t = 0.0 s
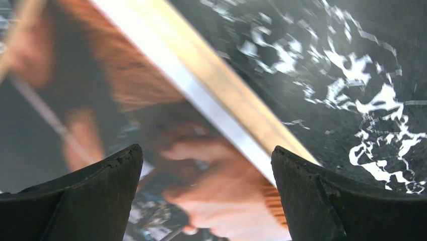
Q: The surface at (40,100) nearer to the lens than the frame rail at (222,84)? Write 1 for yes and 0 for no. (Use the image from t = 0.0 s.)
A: 0
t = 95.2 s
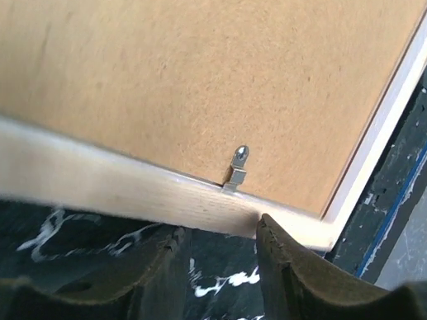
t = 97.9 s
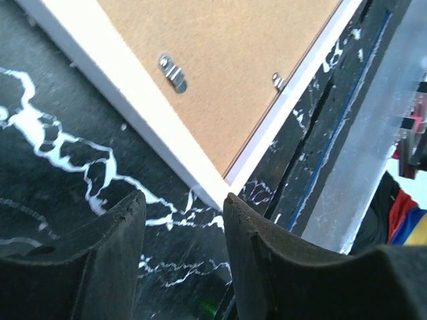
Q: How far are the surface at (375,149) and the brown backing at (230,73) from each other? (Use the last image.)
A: Approximately 22.4 inches
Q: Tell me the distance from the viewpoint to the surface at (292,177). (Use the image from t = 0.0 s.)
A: Approximately 4.4 inches
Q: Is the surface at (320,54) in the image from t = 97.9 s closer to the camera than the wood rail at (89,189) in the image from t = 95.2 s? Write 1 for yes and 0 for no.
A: 0
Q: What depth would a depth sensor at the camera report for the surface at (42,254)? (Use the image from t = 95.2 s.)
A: Approximately 4.5 inches
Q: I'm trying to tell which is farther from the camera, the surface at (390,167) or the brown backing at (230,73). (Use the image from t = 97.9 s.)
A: The surface at (390,167)
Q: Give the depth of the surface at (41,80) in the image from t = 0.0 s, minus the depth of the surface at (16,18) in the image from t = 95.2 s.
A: 4.3 inches
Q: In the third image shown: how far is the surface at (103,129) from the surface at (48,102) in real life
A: Approximately 1.1 inches
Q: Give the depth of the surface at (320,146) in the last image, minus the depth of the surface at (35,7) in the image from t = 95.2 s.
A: 11.8 inches
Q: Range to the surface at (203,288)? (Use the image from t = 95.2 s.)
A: Approximately 6.9 inches
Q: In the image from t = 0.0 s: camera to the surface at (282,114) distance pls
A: Approximately 7.2 inches
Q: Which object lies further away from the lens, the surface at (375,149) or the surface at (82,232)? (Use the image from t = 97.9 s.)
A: The surface at (375,149)
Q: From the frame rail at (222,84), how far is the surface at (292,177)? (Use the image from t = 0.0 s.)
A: Approximately 3.6 inches
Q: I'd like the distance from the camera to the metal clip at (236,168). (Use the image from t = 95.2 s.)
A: Approximately 6.0 inches
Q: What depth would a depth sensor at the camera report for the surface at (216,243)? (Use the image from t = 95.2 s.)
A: Approximately 6.7 inches
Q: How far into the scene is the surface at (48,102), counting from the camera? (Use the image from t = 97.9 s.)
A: Approximately 4.5 inches
